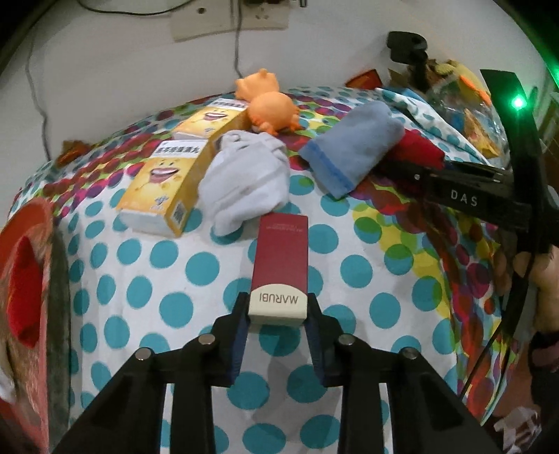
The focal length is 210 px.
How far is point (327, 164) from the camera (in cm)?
16.1
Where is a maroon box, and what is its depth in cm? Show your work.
Location: (280, 275)
Edges: (254, 267), (307, 270)
Size in pixels = √((307 − 254)² + (270 − 267)²) = 53 px
Actual size ≈ 2.8 cm
Depth = focal length × actual size / size in pixels = 210 × 2.8 / 53 = 11.1 cm
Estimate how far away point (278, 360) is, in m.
0.112
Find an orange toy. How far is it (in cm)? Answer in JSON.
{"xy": [272, 112], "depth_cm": 19.0}
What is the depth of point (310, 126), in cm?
23.3
